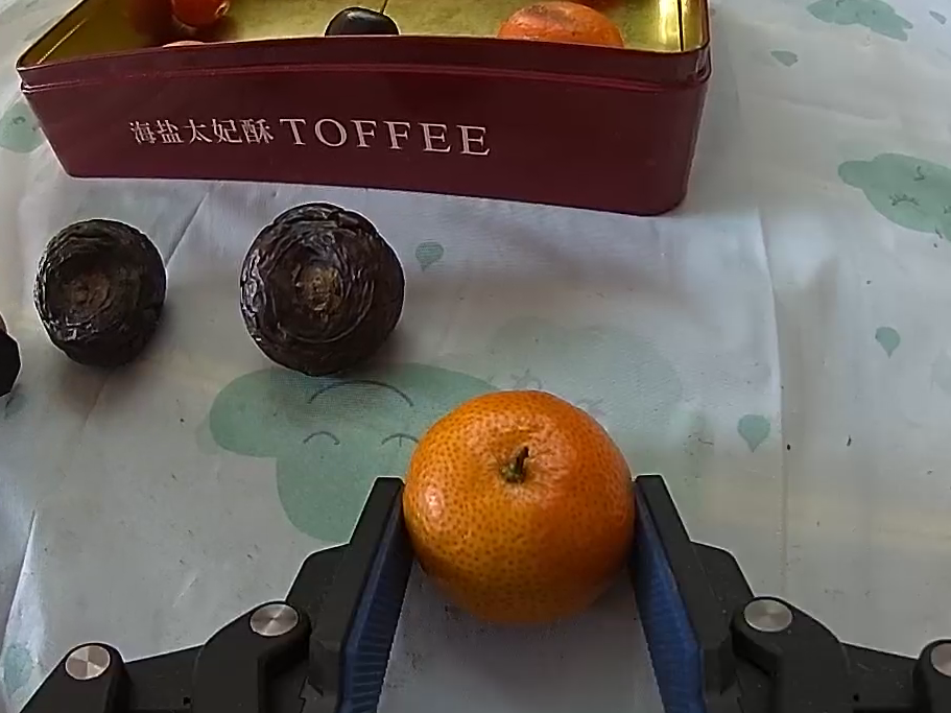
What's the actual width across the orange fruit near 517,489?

38mm.

